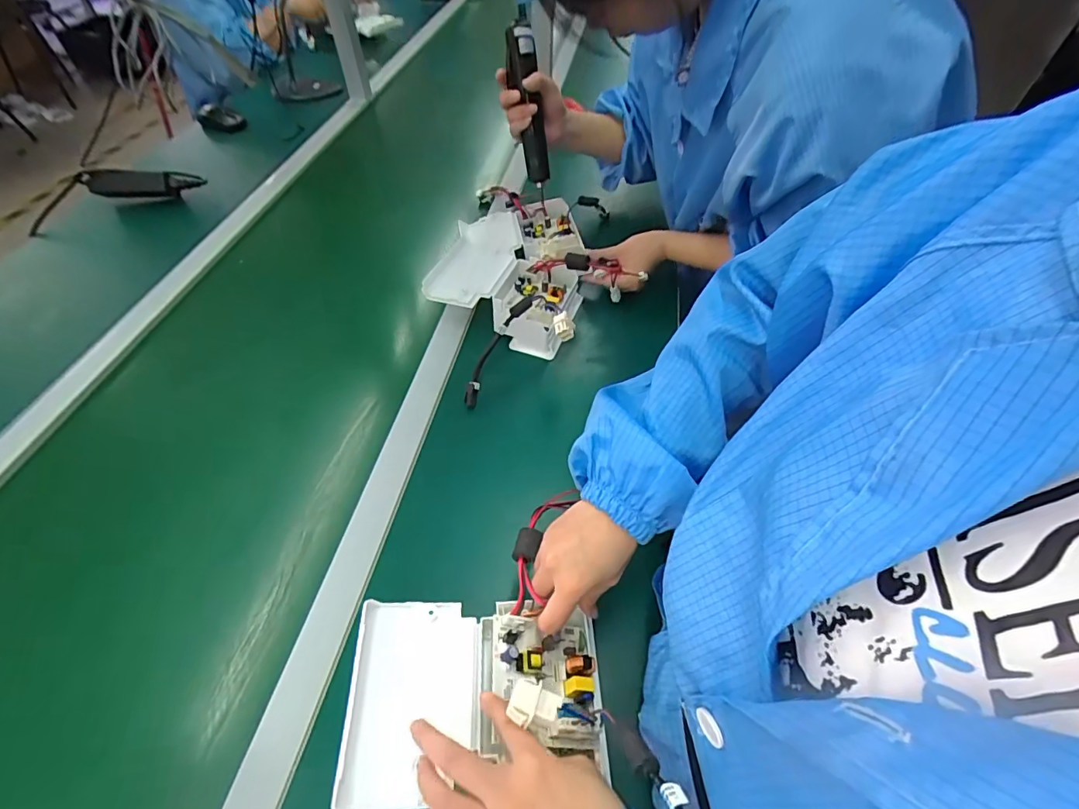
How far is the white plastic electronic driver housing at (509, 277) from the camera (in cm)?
72.3
